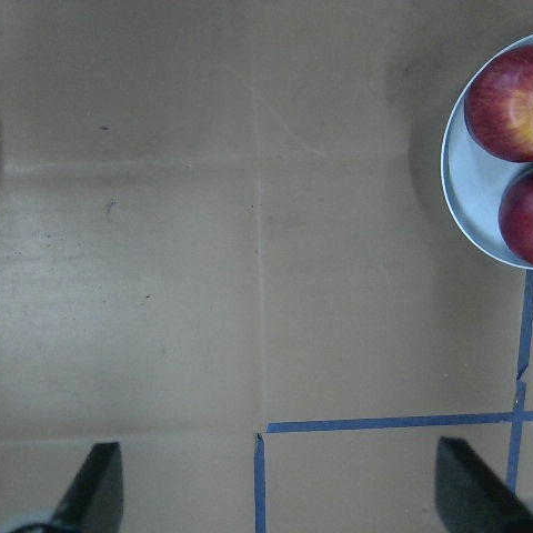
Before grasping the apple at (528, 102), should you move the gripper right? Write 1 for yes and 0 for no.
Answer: 1
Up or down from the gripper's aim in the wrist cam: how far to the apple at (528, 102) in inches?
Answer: 5.8 inches up
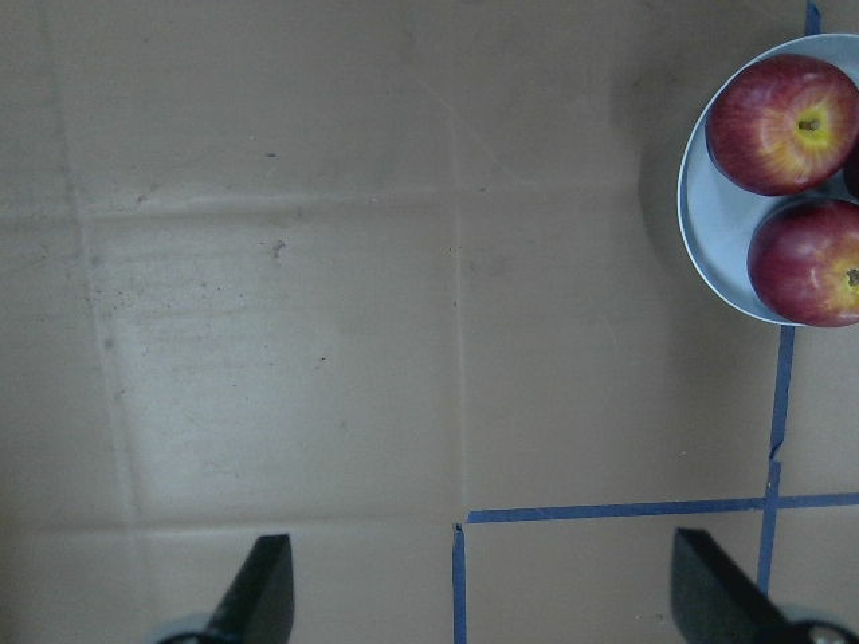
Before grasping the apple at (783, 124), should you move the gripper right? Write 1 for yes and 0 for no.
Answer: 1
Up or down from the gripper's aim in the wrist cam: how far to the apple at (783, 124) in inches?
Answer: 5.8 inches up
